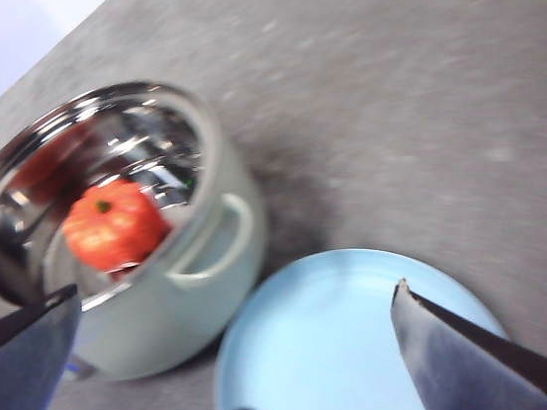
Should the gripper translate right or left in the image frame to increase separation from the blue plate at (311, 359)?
left
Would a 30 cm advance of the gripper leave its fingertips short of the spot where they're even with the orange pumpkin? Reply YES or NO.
NO
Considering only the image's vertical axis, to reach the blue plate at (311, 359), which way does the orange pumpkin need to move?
down
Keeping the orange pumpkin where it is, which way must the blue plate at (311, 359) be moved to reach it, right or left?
left
